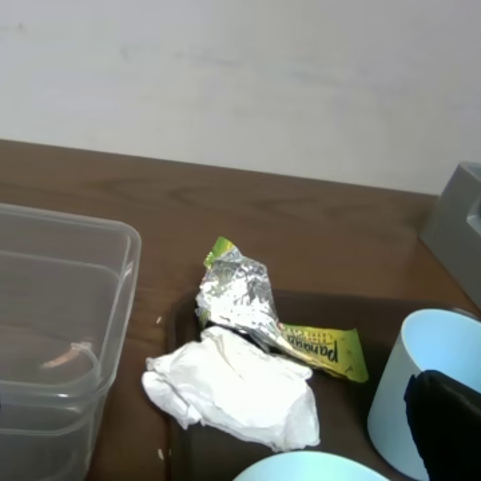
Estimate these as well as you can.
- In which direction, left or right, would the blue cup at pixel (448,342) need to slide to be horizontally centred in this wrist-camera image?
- Left
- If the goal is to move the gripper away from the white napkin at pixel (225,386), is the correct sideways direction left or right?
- Left
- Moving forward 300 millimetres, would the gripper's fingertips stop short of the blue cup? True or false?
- False
